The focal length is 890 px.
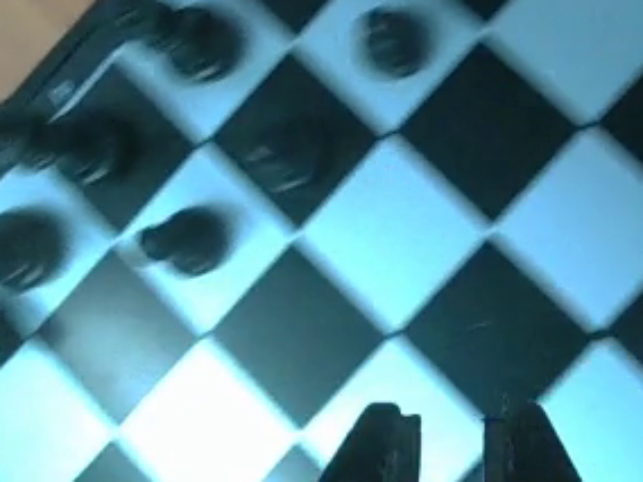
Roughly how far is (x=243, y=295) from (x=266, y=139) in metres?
0.036

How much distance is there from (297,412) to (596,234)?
3.06 inches

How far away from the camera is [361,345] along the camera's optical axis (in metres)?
0.202

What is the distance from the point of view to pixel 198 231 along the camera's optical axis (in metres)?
0.208

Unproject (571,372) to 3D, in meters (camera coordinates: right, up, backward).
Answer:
(0.054, -0.028, -0.189)

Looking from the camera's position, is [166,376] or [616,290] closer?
[616,290]

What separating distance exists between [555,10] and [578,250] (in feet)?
0.175

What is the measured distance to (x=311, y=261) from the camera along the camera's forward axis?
8.09 inches

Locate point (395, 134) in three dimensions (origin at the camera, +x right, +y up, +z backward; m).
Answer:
(0.017, 0.024, -0.199)

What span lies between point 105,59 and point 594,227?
0.123 m

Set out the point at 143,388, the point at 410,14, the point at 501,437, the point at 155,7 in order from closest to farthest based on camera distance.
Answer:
the point at 501,437
the point at 155,7
the point at 410,14
the point at 143,388

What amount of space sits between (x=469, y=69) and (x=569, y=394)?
0.074m

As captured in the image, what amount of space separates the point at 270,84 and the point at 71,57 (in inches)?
2.05

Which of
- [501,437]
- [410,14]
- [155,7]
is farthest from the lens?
[410,14]

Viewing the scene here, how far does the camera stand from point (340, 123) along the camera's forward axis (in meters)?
0.203

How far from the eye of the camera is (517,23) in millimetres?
191

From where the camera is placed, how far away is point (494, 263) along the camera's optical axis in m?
0.193

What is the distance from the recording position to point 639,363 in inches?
7.27

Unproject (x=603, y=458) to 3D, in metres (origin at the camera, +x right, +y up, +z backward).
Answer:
(0.060, -0.046, -0.187)

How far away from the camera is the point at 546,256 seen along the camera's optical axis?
190mm

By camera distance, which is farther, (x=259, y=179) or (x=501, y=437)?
(x=259, y=179)

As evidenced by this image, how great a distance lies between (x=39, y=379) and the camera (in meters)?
0.226
